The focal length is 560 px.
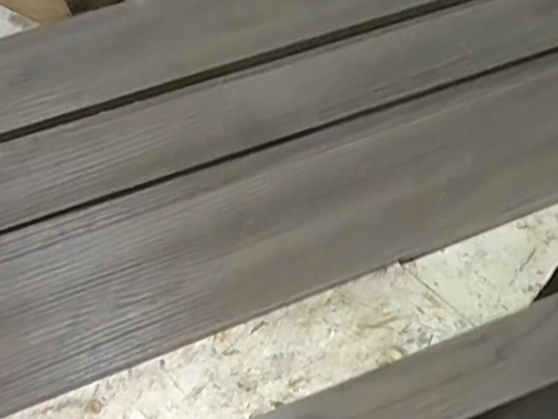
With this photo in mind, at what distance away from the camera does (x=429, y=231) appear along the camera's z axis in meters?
0.426

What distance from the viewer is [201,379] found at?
406 millimetres

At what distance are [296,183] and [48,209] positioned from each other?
18.9 centimetres

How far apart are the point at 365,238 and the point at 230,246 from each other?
0.104m

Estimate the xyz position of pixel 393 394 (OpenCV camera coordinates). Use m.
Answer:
(0.077, 0.125, 0.378)

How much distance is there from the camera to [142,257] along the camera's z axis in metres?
0.422

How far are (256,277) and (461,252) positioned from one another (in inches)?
6.59

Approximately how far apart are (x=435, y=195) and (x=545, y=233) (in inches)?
3.98

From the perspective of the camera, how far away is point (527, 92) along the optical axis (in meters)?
0.468

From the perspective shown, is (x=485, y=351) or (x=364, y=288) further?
(x=364, y=288)

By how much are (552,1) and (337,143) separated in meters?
0.220

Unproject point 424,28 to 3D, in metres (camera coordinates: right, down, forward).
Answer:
(0.117, -0.145, 0.443)

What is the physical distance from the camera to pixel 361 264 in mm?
427

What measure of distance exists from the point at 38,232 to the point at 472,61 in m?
0.369

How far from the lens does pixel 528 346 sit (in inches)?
15.23

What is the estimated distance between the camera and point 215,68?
42.4cm

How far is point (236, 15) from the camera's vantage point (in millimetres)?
450

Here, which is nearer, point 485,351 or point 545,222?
point 485,351

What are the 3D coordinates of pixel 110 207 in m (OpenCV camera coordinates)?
(-0.130, -0.002, 0.426)

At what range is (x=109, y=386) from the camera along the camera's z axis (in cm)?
40.8
